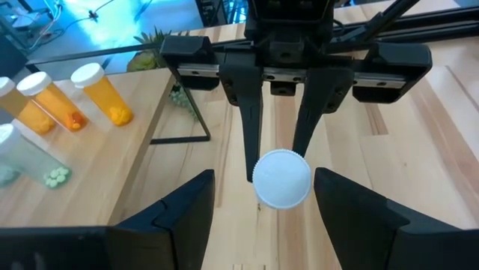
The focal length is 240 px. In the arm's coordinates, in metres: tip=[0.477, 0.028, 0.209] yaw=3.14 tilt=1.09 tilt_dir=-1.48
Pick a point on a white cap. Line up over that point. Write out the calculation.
White cap: at (281, 172)
Where the gripper would land: (264, 179)
Gap right in the picture ≈ 0.008 m
Gap up in the picture ≈ 0.001 m
Picture right, in the arm's axes = (cos(yaw), sin(yaw)) = (cos(3.14), sin(3.14)) = (-1.000, 0.002)
Picture up, in the arm's axes = (-sin(yaw), cos(yaw)) = (-0.002, -1.000)
Move = gap right × picture right + gap up × picture up = 0.008 × (-1.000, 0.002) + 0.001 × (-0.002, -1.000) = (-0.008, -0.001) m
New position = tip + move = (0.477, 0.028) + (-0.008, -0.001) = (0.469, 0.027) m
Length of the move = √((-0.008)² + (-0.001)²) = 0.008 m
Lined up before the move (within 0.02 m)? 0.008 < 0.02, so yes
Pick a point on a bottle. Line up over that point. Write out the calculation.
Bottle: at (88, 78)
Where the gripper would land: (264, 179)
Gap right in the picture ≈ -0.143 m
Gap up in the picture ≈ 0.116 m
Picture right, in the arm's axes = (cos(yaw), sin(yaw)) = (cos(3.14), sin(3.14)) = (-1.000, 0.002)
Picture up, in the arm's axes = (-sin(yaw), cos(yaw)) = (-0.002, -1.000)
Move = gap right × picture right + gap up × picture up = -0.143 × (-1.000, 0.002) + 0.116 × (-0.002, -1.000) = (0.143, -0.116) m
New position = tip + move = (0.477, 0.028) + (0.143, -0.116) = (0.620, -0.088) m
Length of the move = √(0.143² + (-0.116)²) = 0.184 m
Lined up before the move (within 0.02 m)? 0.184 ≥ 0.02, so no
